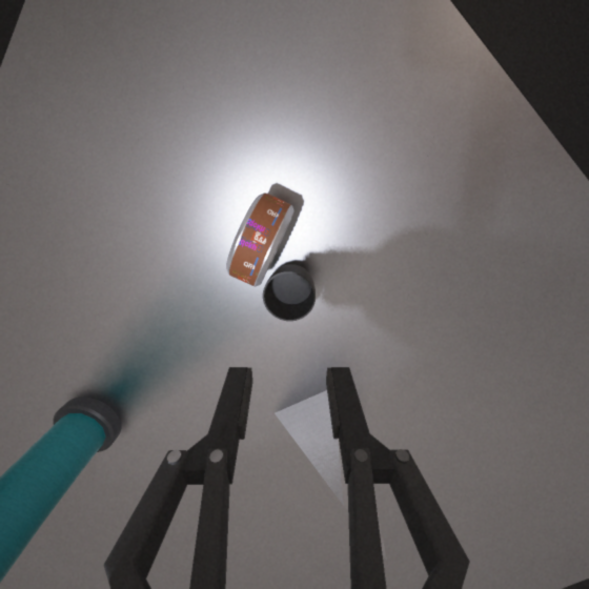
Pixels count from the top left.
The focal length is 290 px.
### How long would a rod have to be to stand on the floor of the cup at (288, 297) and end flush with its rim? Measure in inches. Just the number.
1.4

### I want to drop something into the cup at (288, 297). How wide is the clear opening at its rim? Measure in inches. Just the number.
2.0

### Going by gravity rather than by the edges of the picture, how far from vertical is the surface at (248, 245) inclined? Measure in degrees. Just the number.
86

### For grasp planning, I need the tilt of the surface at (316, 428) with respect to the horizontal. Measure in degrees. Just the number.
90

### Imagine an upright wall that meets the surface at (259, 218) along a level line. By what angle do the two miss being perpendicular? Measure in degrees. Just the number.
37

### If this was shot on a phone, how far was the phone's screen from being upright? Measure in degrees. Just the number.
68

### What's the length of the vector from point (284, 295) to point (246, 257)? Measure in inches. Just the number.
4.2

